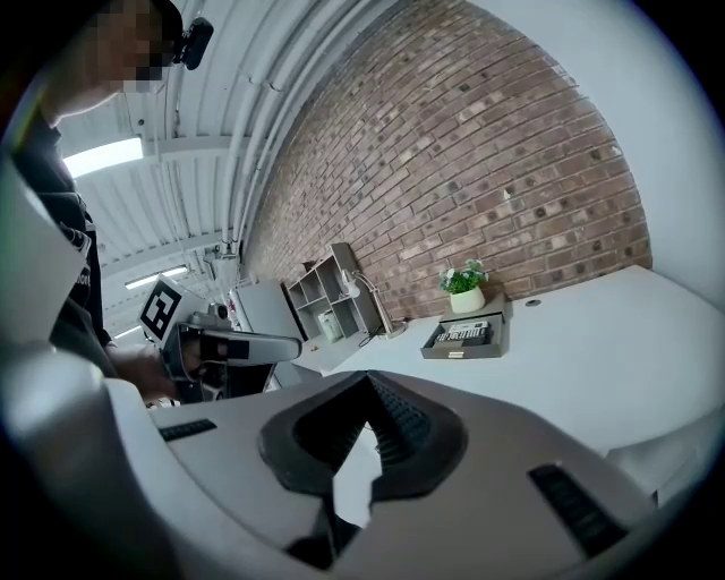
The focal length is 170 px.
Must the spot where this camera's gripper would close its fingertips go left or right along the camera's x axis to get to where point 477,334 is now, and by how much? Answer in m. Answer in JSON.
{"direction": "right", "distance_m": 0.342}

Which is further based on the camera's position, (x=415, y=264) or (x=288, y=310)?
(x=288, y=310)

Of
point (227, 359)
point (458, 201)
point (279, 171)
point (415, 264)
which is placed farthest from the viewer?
point (279, 171)

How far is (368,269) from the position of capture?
40.81 inches

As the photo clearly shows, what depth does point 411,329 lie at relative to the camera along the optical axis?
0.811m

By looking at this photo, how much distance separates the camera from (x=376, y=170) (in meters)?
0.790

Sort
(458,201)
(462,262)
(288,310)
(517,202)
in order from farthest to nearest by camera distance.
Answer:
(288,310) > (462,262) > (458,201) > (517,202)

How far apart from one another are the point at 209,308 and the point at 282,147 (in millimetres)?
1854

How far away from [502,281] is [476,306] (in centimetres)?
18.0

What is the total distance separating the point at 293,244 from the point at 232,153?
103.1cm

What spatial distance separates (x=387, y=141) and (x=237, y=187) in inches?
71.44

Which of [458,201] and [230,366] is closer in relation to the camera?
[230,366]

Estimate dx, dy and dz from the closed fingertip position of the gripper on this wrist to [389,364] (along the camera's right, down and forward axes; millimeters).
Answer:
(88, 218, 475)

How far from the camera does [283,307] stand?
6.243ft

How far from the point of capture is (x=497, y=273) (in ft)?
1.933

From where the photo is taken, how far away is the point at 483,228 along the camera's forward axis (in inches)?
22.73

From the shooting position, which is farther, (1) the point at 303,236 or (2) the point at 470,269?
(1) the point at 303,236

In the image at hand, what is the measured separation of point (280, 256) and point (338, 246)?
1193 millimetres

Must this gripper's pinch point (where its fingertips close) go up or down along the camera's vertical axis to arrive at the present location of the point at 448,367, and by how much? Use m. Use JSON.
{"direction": "down", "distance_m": 0.165}

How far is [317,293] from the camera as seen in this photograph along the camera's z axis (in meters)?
1.451

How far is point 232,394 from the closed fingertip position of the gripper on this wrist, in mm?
176

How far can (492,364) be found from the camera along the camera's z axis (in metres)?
0.345

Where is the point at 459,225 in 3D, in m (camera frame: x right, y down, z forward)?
(0.384, -0.259, 0.635)

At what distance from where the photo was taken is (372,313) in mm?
1048

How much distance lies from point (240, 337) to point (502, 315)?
65.2cm

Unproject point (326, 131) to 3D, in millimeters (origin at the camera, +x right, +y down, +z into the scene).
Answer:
(-266, -1053, 897)

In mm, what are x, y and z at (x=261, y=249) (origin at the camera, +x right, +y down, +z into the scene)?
(-1593, -588, 2323)
